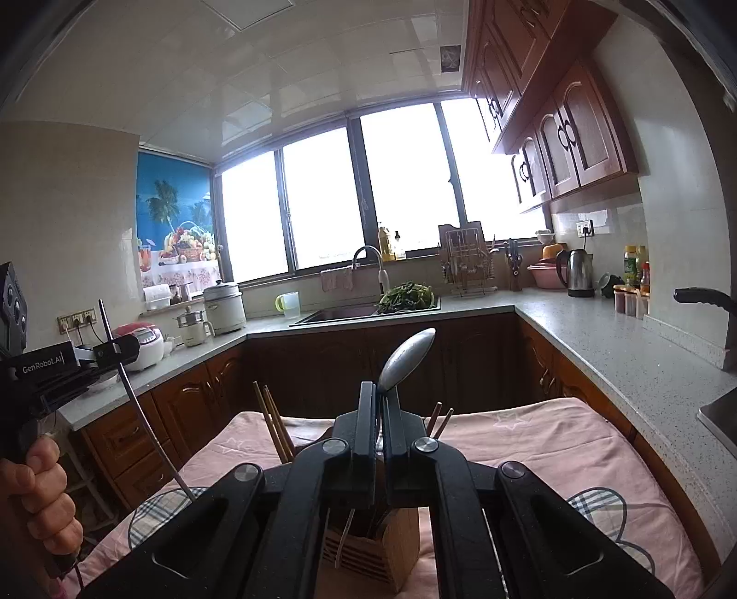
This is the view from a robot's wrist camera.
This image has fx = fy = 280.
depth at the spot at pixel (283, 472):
0.07m
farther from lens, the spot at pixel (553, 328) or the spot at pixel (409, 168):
the spot at pixel (409, 168)
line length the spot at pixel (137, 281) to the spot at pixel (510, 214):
2.51m
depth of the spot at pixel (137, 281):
1.28m
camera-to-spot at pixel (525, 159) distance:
1.24m
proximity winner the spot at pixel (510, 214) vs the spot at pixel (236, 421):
the spot at pixel (236, 421)
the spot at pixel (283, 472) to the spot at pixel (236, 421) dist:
0.66m
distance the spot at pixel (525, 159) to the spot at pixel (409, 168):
0.88m
